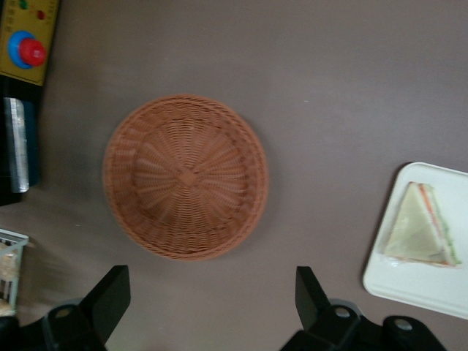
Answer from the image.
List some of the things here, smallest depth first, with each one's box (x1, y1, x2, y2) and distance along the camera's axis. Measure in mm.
1. yellow black control box: [0, 0, 59, 86]; 459 mm
2. bread: [384, 182, 459, 266]; 524 mm
3. white tray: [363, 162, 468, 320]; 538 mm
4. brown wicker basket: [104, 95, 268, 260]; 538 mm
5. white plastic basket: [0, 229, 29, 312]; 575 mm

